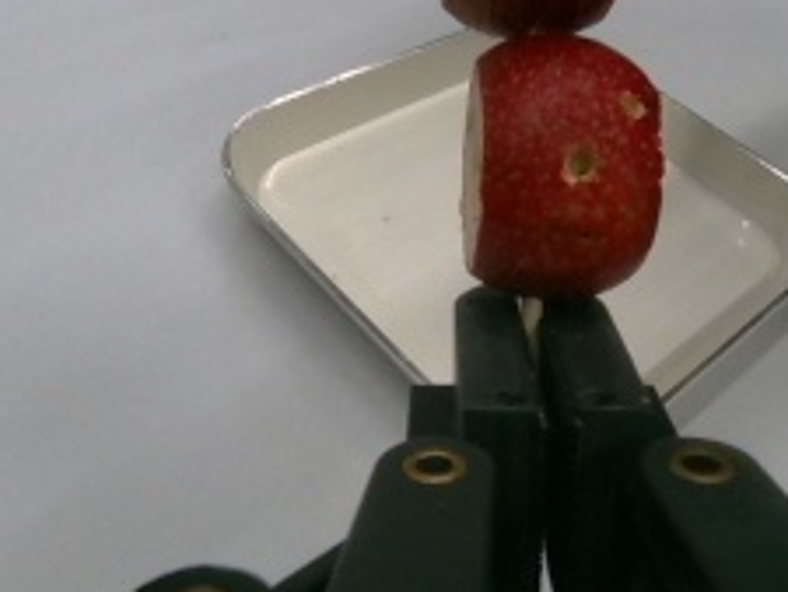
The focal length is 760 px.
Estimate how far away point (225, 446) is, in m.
0.183
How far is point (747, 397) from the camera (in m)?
0.212
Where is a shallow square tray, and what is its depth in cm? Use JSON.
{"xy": [337, 155], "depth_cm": 25.3}
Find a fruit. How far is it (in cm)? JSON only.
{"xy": [562, 197], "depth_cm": 9.0}
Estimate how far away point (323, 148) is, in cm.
25.4
